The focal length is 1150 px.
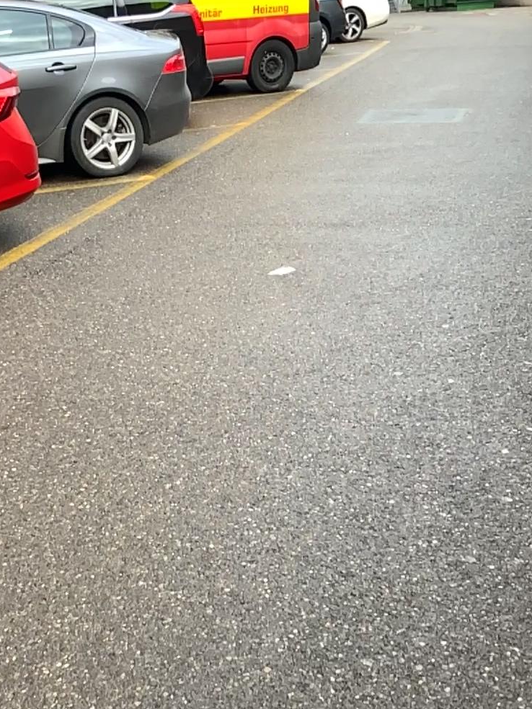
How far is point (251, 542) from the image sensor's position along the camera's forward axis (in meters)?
3.25

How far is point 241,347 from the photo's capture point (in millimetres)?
4877

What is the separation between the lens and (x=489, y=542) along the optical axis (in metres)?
3.23

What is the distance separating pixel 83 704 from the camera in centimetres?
250

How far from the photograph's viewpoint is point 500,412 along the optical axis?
4121 millimetres

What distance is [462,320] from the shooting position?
5.07m

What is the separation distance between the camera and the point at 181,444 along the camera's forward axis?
394cm

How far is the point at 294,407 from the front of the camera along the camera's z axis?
4.25 meters

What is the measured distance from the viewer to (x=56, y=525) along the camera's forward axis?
3.36m
